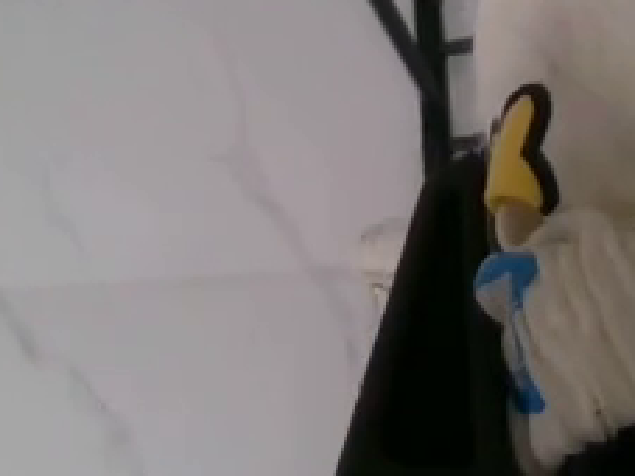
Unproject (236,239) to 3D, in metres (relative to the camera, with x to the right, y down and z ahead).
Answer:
(-0.105, 0.001, 1.258)

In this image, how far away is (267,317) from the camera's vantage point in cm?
121.2

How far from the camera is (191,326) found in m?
1.24

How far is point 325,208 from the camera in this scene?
1.23m

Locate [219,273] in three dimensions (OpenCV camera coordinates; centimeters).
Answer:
(-12.6, 4.6, 125.1)

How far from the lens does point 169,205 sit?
1.31 meters

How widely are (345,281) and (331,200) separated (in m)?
0.12

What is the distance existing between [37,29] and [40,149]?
209 mm

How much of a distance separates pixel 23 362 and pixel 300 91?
536mm

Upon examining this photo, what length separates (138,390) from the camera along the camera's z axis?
1.24 meters

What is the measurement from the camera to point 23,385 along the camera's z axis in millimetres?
1300

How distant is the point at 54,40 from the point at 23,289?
39.8cm

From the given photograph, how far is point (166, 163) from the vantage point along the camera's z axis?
52.29 inches

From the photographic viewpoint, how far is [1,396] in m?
1.31

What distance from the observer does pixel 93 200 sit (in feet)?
4.44

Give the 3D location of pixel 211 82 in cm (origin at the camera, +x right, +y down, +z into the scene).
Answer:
(-14.9, -22.7, 134.1)
